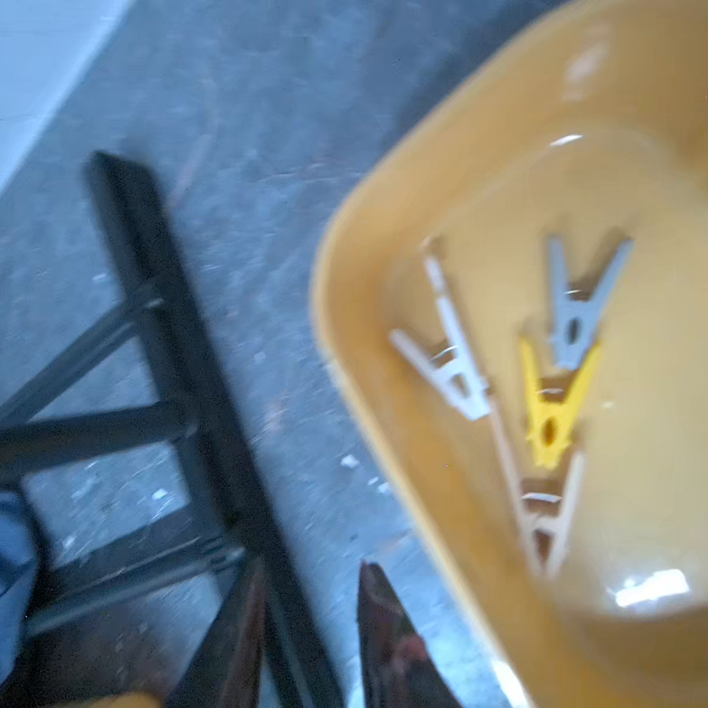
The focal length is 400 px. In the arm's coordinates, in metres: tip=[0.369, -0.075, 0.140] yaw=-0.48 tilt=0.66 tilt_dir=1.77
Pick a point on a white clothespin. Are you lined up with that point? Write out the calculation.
White clothespin: at (459, 382)
Where the gripper would land if lowered vertically: (318, 580)
Gap right in the image ≈ 0.018 m
Gap up in the image ≈ 0.042 m
Image right, in the arm's axes = (cos(yaw), sin(yaw)) = (cos(-0.48), sin(-0.48)) = (0.887, -0.462)
Image up, in the arm's axes = (-sin(yaw), cos(yaw)) = (0.462, 0.887)
Move = gap right × image right + gap up × image up = 0.018 × (0.887, -0.462) + 0.042 × (0.462, 0.887) = (0.035, 0.029) m
Target = tip + move = (0.369, -0.075) + (0.035, 0.029) = (0.404, -0.046) m
Distance to move = √(0.035² + 0.029²) = 0.045 m
Lined up (within 0.02 m)? 0.045 ≥ 0.02, so no
